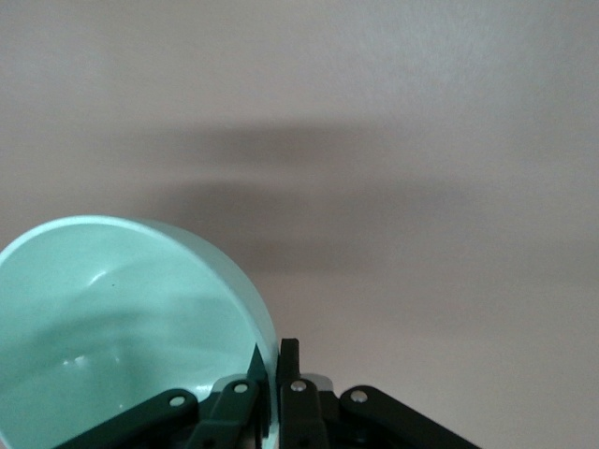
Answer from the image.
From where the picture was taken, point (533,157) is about 0.248m away.
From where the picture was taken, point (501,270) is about 0.277m away.
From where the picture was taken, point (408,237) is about 0.279m away.
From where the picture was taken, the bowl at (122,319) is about 0.184m away.
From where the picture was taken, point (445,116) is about 0.247m away.
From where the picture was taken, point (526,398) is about 0.311m away.
